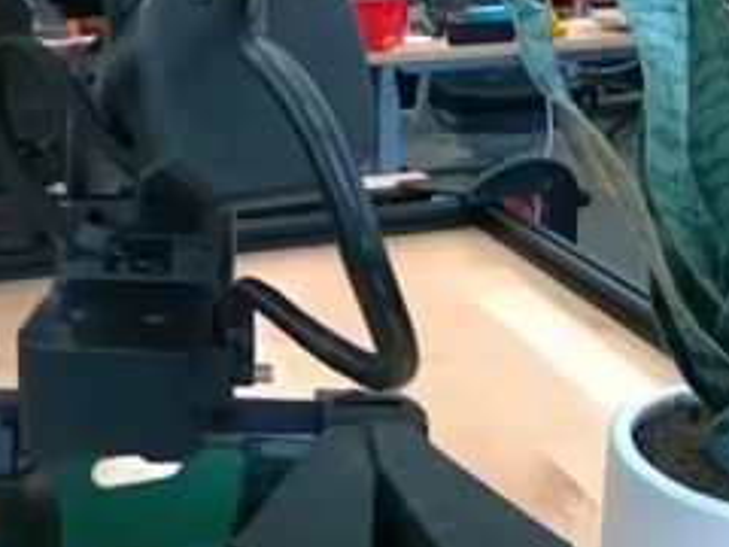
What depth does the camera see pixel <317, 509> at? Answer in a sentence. The depth is 8.1 cm.
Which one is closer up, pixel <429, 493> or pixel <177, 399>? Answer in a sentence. Pretty sure it's pixel <429, 493>.
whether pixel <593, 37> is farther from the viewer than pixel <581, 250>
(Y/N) Y
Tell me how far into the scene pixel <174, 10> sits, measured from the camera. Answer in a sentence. It's 23.3 cm away.
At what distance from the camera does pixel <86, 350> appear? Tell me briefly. Looks like 24.6 cm.
